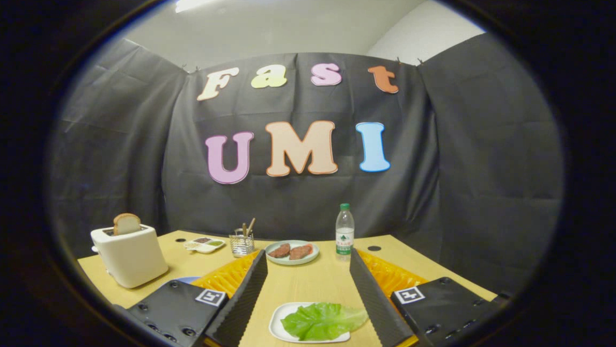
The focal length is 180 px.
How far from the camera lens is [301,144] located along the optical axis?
36.60 inches

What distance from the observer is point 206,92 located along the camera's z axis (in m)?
0.98

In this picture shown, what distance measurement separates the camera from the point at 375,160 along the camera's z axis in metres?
0.91

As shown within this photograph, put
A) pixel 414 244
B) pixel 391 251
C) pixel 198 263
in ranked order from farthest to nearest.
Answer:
pixel 414 244 > pixel 391 251 > pixel 198 263

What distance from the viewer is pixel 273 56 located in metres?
1.02

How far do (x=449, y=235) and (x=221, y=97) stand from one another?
1.72 metres

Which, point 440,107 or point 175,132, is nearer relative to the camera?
point 440,107

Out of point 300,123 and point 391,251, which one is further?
point 300,123

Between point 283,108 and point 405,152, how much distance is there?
753mm

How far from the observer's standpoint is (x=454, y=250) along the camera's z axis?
63.0cm

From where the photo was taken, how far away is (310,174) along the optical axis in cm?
91.3

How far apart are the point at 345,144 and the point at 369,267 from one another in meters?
0.88

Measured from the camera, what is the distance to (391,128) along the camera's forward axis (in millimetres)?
929

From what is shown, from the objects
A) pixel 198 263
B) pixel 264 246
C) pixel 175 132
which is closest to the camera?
pixel 198 263

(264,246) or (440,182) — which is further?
(440,182)

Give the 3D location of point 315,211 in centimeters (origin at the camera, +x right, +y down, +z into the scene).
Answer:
(3.7, 22.8, 89.2)

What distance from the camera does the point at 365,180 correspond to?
90.4cm

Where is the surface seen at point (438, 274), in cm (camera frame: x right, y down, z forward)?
(37.6, 32.6, 31.3)

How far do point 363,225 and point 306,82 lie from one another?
102.2 cm

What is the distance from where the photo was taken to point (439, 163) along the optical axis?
2.852 feet

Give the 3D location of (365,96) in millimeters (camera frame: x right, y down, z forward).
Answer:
(353, -553, 962)

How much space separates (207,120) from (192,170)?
370mm

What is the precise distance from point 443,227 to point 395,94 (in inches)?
39.92
